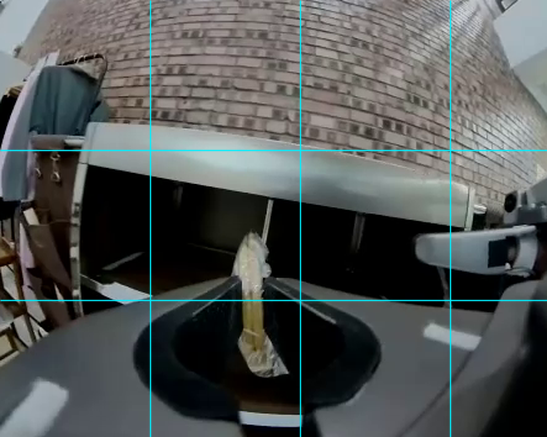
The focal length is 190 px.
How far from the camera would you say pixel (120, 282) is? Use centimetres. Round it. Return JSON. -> {"result_cm": 31}
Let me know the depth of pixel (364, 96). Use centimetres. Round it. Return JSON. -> {"result_cm": 73}
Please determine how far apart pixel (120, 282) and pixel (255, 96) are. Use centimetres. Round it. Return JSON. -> {"result_cm": 82}
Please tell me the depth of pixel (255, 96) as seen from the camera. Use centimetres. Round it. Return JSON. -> {"result_cm": 70}
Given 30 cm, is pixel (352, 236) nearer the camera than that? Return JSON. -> {"result": false}
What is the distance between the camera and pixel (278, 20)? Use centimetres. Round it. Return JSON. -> {"result_cm": 64}
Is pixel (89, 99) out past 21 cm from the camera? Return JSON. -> {"result": true}
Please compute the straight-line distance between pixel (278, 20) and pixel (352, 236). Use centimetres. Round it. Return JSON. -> {"result_cm": 111}
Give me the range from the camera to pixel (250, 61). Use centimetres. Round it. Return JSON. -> {"result_cm": 67}
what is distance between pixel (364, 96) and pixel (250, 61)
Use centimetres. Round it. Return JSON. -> {"result_cm": 57}
